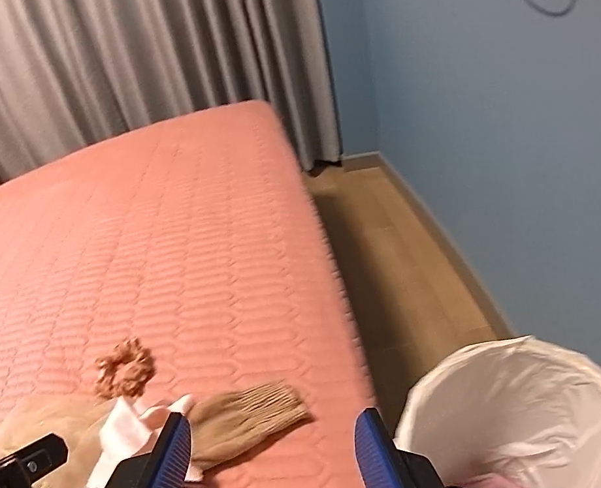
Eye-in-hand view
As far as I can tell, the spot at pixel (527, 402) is 37 cm from the camera.
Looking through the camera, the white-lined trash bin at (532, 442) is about 38 cm away.
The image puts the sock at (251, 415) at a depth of 32 cm.
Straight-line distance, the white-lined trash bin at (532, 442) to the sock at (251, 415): 34 cm.
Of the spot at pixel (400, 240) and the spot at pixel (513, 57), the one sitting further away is the spot at pixel (400, 240).
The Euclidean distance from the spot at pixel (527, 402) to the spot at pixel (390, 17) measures 128 cm.
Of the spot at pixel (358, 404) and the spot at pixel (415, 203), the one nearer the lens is the spot at pixel (358, 404).
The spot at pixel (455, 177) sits 112 cm from the camera.
